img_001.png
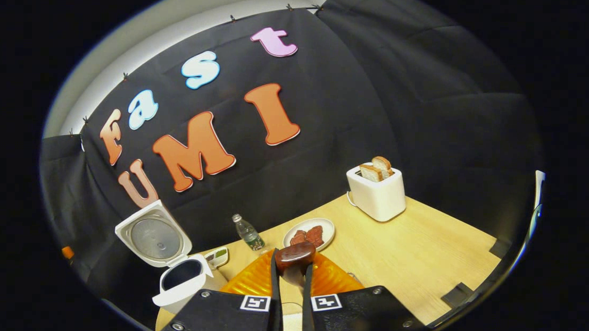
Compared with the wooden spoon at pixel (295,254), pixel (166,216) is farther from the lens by 30 centimetres.
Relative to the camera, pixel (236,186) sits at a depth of 74 centimetres.
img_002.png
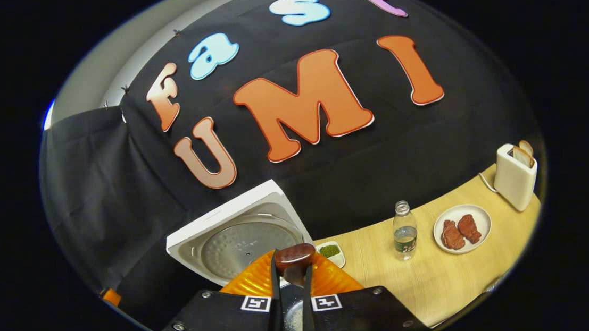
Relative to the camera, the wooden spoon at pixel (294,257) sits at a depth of 11 centimetres.
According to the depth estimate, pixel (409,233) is 29 centimetres from the camera.
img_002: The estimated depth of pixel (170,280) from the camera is 43 centimetres.
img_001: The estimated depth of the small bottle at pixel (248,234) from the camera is 52 centimetres.
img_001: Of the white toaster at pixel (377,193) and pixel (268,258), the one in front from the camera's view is pixel (268,258).
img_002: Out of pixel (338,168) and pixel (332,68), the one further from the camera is pixel (338,168).
